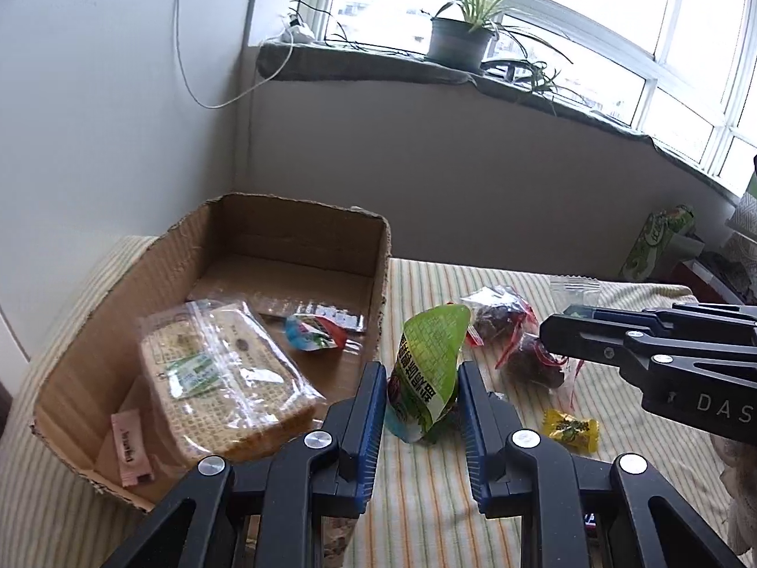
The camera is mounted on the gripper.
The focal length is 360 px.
<question>Estimate depth: the small yellow candy. In centimeters, please. Answer in JSON.</question>
<answer>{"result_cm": 23.1}</answer>
<question>What's the range from the camera to the green snack pouch in centimeters? Answer in JSON.</question>
<answer>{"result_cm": 10.5}</answer>
<question>From the green snack pouch at (429, 370), how far is the small yellow candy at (570, 428) in centimeters? Answer in JSON.</question>
<answer>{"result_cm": 18.6}</answer>
<question>Which is at a greater distance from the camera, the potted plant or the striped bed cover? Answer in JSON.</question>
<answer>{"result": "potted plant"}</answer>
